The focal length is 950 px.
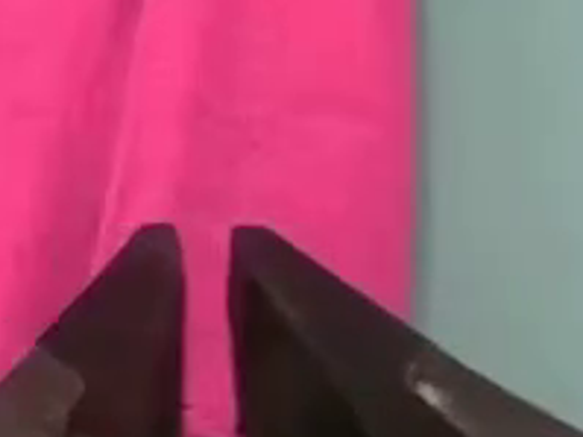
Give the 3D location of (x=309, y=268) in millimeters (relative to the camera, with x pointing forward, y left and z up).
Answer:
(97, -1, -5)

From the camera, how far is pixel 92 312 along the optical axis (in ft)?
0.27

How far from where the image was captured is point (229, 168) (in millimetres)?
200

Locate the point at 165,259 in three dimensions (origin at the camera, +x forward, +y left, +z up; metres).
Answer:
(0.095, 0.013, -0.004)

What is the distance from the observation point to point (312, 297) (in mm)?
88

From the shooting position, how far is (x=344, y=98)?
206 millimetres

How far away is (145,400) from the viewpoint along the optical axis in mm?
68

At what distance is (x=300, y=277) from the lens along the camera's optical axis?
0.09 m

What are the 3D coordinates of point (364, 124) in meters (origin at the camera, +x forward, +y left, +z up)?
(0.204, -0.014, 0.020)

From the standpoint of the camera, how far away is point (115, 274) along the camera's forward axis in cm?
9.1

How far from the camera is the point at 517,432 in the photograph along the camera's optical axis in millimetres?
68

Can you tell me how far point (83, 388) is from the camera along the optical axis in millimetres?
68
